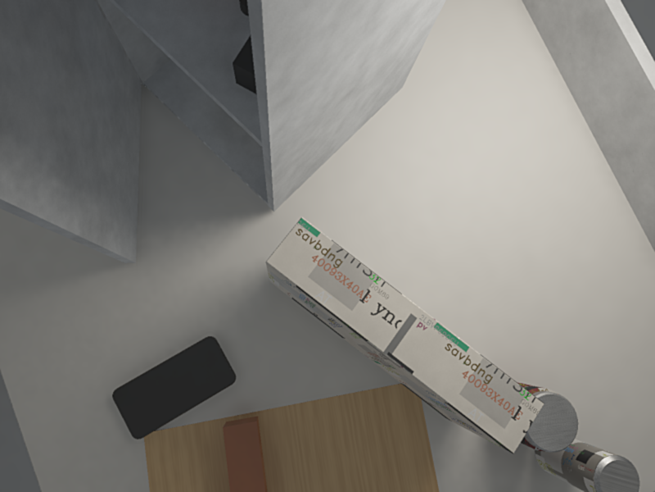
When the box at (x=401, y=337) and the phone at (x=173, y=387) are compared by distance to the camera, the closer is the box.
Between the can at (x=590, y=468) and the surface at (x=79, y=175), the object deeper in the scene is the can at (x=590, y=468).
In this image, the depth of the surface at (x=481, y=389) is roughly 0.47 m.
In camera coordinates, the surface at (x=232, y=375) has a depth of 0.63 m.
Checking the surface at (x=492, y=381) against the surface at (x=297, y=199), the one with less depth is the surface at (x=492, y=381).
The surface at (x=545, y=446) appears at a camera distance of 0.56 m.
